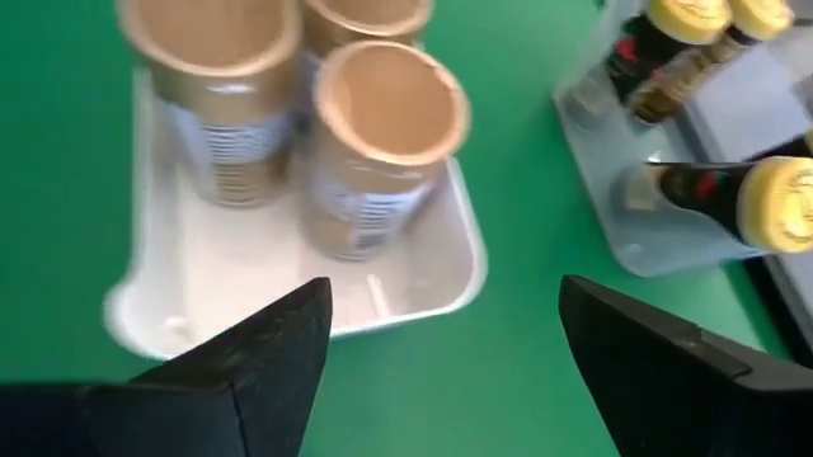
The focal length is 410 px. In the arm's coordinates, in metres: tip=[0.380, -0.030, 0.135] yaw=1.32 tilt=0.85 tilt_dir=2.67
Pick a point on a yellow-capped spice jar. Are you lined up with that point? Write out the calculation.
Yellow-capped spice jar: pixel (752, 196)
Where the gripper would land if it went straight down: (364, 366)
Error right in the image ≈ 0.179 m
Error up in the image ≈ 0.076 m
Image right, in the arm's axes = (cos(yaw), sin(yaw)) = (cos(1.32), sin(1.32)) = (0.248, 0.969)
Image up, in the arm's axes = (-sin(yaw), cos(yaw)) = (-0.969, 0.248)
Move = error right · image right + error up · image up = 0.179 · (0.248, 0.969) + 0.076 · (-0.969, 0.248) = (-0.029, 0.192) m
Goal = tip + move = (0.380, -0.030) + (-0.029, 0.192) = (0.351, 0.162) m
Distance to move = √((-0.029)² + 0.192²) = 0.194 m
Lined up (within 0.02 m)? 0.194 ≥ 0.02, so no
